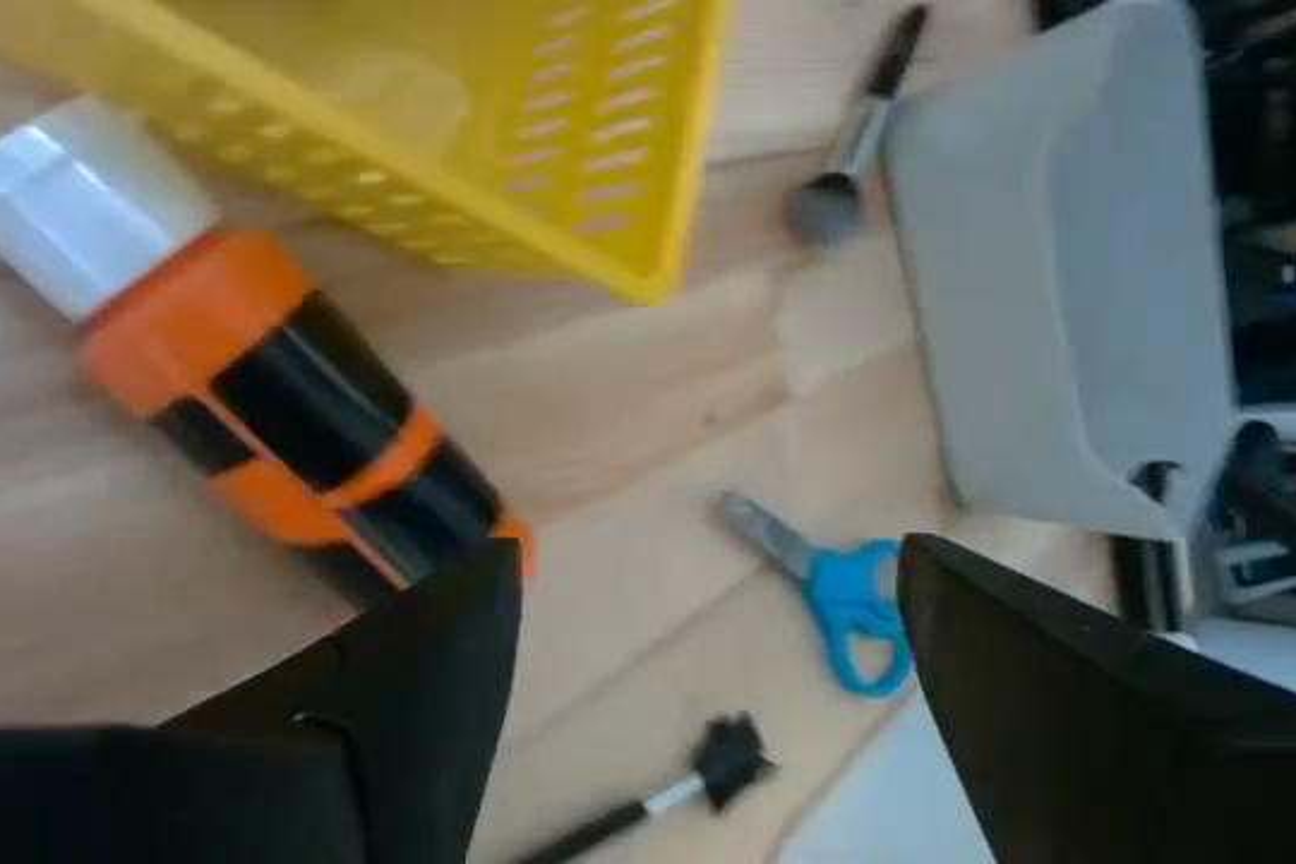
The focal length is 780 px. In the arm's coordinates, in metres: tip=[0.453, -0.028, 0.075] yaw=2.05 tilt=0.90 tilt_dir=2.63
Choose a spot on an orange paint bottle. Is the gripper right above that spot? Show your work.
Orange paint bottle: at (241, 409)
Going straight down, the gripper lands at: (428, 556)
Offset right in the image ≈ -0.048 m
Offset up in the image ≈ 0.024 m
Image right, in the arm's axes = (cos(yaw), sin(yaw)) = (cos(2.05), sin(2.05)) = (-0.461, 0.887)
Image up, in the arm's axes = (-sin(yaw), cos(yaw)) = (-0.887, -0.461)
Move = offset right · image right + offset up · image up = -0.048 · (-0.461, 0.887) + 0.024 · (-0.887, -0.461) = (0.001, -0.054) m
Goal = tip + move = (0.453, -0.028) + (0.001, -0.054) = (0.454, -0.082) m
Length of the move = √(0.001² + (-0.054)²) = 0.054 m
Lined up (within 0.02 m)? 0.054 ≥ 0.02, so no
